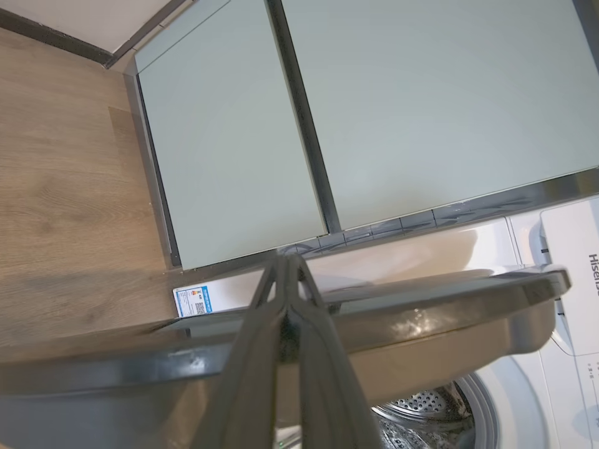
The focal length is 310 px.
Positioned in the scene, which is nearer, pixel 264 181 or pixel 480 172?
pixel 480 172

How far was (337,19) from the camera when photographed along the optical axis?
47.6 centimetres

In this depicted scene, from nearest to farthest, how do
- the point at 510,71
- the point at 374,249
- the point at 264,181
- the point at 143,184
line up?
the point at 510,71, the point at 374,249, the point at 264,181, the point at 143,184

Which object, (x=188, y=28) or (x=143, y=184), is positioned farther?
(x=143, y=184)

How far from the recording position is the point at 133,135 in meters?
0.804

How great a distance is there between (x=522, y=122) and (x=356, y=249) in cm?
28.0

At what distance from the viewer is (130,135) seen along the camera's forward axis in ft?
2.610

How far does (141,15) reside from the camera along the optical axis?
0.648 meters

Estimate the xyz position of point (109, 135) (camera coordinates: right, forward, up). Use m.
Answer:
(-0.480, 0.741, 0.226)

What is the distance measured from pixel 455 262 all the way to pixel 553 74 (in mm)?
260

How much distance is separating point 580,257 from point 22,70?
3.363 ft

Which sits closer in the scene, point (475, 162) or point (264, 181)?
point (475, 162)

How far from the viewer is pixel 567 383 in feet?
1.236

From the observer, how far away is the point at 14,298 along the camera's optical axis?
0.494 m

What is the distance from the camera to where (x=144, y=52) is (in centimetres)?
71.5

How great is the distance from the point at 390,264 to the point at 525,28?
352mm

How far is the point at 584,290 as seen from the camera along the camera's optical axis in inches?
14.45

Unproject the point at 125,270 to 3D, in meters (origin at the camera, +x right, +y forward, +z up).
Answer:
(-0.397, 0.682, -0.106)

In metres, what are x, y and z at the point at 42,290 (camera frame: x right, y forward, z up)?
(-0.472, 0.534, -0.123)

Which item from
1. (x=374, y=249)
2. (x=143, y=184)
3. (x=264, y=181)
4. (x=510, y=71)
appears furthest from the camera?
(x=143, y=184)

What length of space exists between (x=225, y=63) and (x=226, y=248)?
377mm

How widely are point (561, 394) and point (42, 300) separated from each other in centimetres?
81.3

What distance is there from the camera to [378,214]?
1.544 feet
